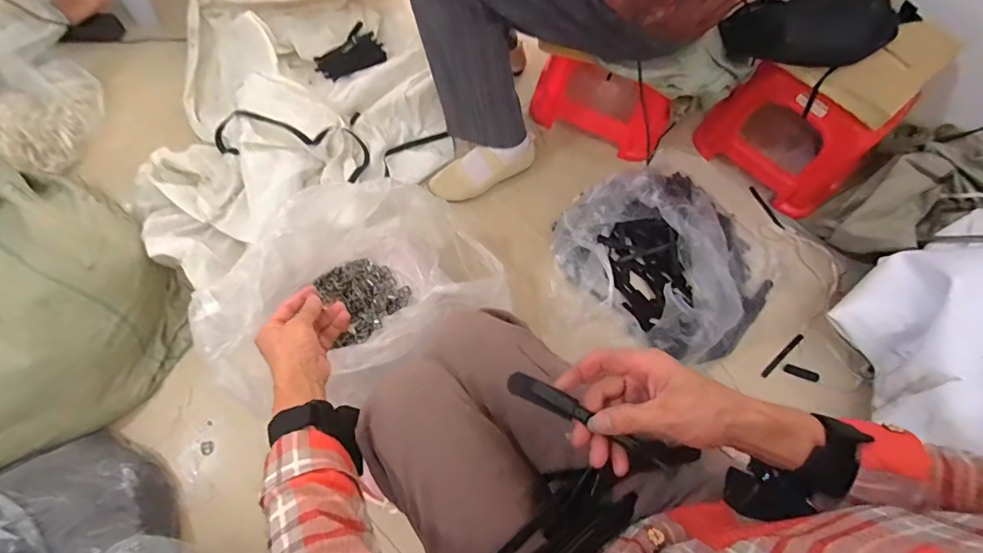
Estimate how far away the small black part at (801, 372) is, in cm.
89.4
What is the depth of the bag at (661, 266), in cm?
90.3
